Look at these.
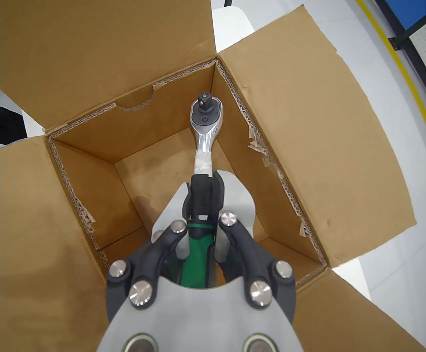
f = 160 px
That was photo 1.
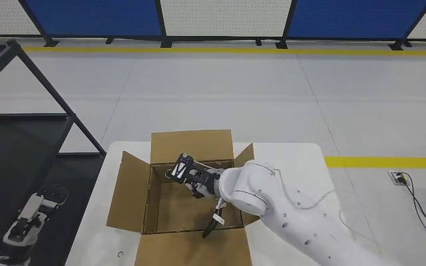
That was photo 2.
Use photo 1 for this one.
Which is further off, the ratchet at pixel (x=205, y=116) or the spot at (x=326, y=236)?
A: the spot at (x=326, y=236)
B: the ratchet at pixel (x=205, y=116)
A

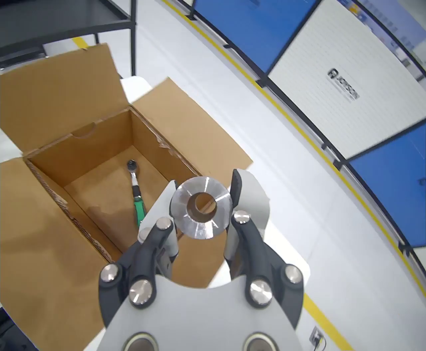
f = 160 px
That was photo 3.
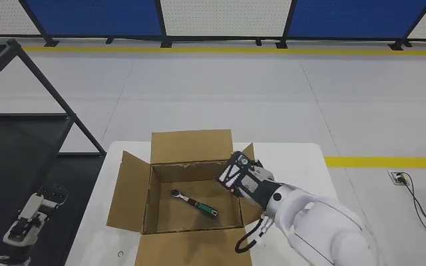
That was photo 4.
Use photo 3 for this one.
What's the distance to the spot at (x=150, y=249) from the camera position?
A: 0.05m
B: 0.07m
B

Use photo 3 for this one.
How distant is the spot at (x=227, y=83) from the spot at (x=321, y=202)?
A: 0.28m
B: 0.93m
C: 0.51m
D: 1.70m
D

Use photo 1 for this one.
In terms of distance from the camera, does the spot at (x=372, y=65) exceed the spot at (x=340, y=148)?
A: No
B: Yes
B

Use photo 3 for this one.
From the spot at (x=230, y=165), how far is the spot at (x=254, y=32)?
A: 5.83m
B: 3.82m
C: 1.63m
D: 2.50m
D

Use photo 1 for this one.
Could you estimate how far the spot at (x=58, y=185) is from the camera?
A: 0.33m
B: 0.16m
B

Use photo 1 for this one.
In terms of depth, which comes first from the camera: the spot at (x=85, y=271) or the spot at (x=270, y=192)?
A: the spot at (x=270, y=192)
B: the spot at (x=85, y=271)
B

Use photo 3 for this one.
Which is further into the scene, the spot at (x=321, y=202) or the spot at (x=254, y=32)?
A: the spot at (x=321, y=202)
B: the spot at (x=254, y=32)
B

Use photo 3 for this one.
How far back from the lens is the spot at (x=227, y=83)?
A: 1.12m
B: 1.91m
B

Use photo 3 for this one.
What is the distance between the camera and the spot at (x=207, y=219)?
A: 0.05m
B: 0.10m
B

